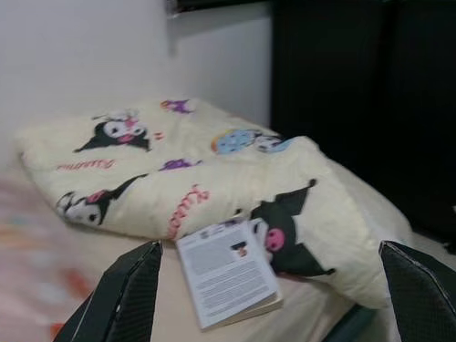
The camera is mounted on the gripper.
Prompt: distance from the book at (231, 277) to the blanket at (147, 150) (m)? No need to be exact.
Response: 0.53 meters

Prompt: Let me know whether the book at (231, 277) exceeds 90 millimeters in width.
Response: Yes

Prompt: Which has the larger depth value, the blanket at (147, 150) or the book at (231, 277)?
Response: The blanket

